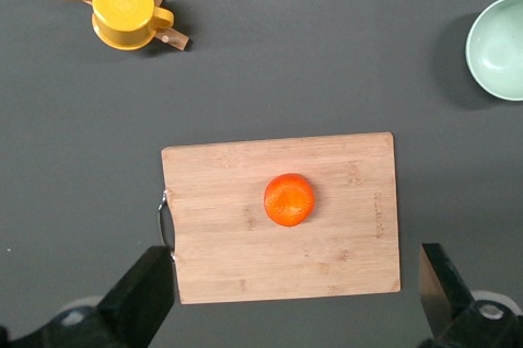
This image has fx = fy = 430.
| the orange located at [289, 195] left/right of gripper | left |
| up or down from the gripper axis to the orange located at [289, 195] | down |
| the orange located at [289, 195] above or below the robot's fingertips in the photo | above |
